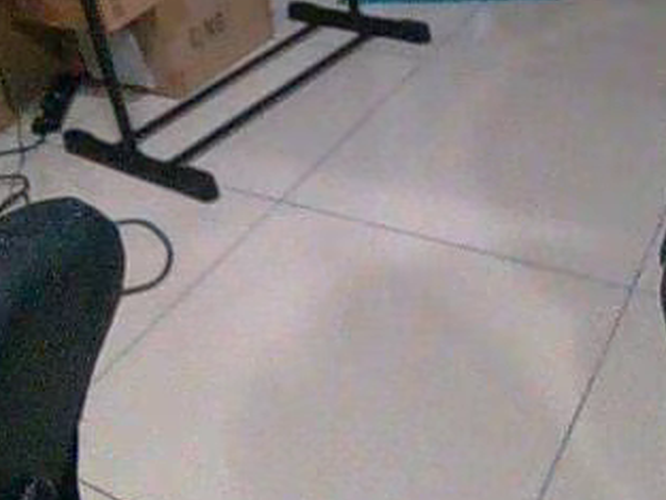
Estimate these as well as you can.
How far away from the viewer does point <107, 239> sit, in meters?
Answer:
0.09 m
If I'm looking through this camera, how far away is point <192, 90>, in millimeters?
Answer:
1646 mm
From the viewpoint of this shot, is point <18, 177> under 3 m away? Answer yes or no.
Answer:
Yes
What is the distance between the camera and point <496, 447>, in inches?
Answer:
37 in
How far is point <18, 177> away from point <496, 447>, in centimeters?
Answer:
96 cm
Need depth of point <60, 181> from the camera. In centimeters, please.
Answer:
147 cm
